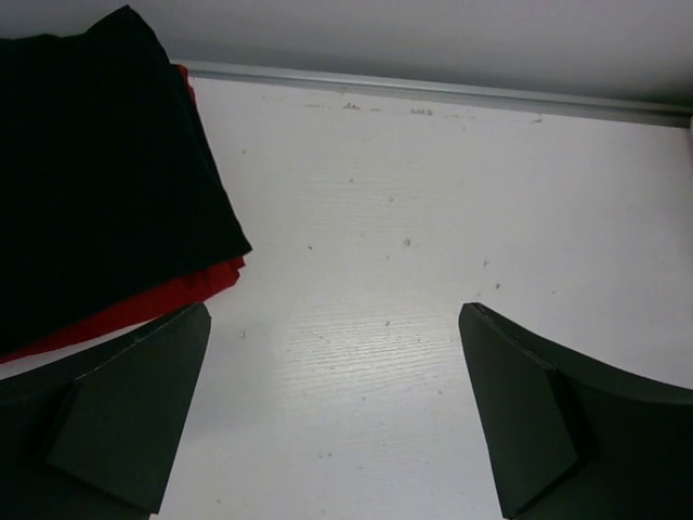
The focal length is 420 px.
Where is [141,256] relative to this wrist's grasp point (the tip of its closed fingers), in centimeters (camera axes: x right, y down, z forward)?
(-14.6, -2.3, 15.8)

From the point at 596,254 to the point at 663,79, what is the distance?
0.273m

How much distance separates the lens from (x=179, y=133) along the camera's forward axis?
0.327m

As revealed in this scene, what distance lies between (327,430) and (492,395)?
10.90 inches

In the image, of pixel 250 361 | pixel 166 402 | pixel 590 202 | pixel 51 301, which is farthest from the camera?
pixel 590 202

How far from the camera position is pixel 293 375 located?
0.369m

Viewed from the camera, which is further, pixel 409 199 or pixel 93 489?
pixel 409 199

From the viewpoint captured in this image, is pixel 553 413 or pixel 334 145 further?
pixel 334 145

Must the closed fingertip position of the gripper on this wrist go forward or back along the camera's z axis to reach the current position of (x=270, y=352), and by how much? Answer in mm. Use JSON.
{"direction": "forward", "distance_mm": 218}

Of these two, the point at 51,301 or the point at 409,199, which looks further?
the point at 409,199

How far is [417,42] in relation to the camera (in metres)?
0.446

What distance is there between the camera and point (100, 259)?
0.302 meters

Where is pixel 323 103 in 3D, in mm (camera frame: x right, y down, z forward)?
(-27, -165, 428)

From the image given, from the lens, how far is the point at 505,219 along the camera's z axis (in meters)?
0.458

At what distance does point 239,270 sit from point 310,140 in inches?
5.76

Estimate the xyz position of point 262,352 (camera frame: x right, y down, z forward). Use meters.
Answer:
(-0.075, 0.075, 0.366)

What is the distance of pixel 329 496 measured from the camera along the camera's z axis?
14.04 inches

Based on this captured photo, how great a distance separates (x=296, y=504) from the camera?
34.9 cm

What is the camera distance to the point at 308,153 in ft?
1.357

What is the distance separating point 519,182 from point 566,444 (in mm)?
442

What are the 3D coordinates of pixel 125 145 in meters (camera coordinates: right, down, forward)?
(-0.170, -0.091, 0.318)

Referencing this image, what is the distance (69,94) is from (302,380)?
0.293 meters

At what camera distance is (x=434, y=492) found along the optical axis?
1.248ft

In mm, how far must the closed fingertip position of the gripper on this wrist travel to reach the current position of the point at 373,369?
252

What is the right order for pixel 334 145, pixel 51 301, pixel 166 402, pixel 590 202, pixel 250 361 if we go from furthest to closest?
pixel 590 202 > pixel 334 145 > pixel 250 361 > pixel 51 301 > pixel 166 402

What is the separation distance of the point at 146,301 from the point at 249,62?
0.914 feet

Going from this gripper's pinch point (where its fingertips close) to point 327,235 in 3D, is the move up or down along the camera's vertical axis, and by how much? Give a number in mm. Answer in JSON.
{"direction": "up", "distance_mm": 45}
